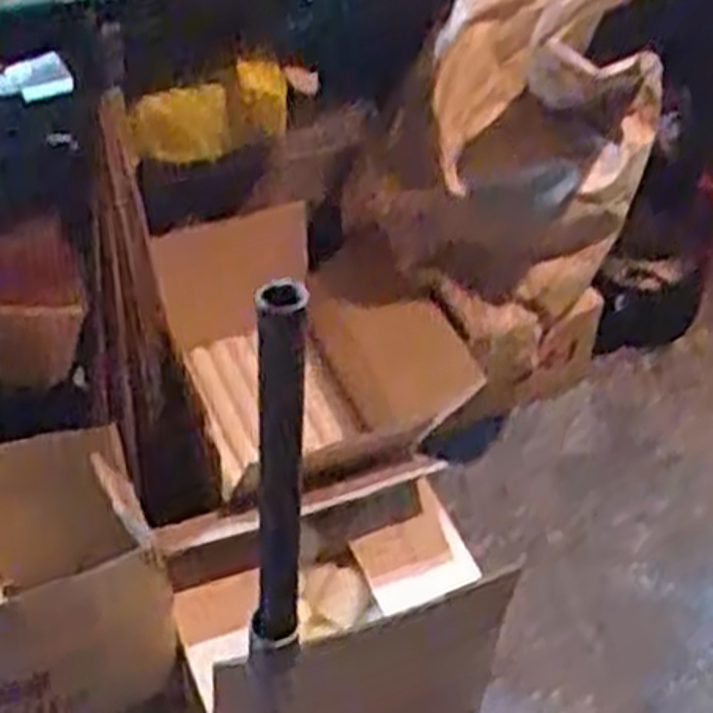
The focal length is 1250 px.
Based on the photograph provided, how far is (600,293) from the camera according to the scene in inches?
67.96

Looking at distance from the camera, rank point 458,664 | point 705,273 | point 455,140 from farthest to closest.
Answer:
point 705,273 > point 455,140 > point 458,664

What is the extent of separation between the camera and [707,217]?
1.767 meters

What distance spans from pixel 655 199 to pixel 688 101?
14.3cm

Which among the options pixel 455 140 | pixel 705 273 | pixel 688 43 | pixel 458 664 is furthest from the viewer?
pixel 705 273

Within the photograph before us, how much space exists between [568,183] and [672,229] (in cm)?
38.5

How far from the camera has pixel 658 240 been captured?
69.90 inches

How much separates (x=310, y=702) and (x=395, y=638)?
0.355 feet

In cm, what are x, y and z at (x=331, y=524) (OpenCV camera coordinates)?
(-3.0, 20.0, 148.6)

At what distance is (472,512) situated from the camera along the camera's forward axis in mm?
1818

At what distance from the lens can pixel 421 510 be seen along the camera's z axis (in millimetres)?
1508

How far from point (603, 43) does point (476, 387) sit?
1.388 ft

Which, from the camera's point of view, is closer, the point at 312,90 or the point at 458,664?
the point at 458,664

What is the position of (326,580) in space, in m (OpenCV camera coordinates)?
(-0.036, 0.269, 1.508)

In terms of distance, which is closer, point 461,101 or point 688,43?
point 461,101

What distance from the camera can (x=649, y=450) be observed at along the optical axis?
1802mm

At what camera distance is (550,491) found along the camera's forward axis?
5.983 feet

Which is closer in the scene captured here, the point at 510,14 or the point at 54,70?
the point at 510,14

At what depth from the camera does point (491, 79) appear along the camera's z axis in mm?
1412

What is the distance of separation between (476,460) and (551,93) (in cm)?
62.0

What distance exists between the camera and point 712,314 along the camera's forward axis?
1809mm

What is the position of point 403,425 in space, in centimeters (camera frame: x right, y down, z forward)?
(5.7, 8.4, 151.1)

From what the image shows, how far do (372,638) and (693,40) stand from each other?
2.919ft
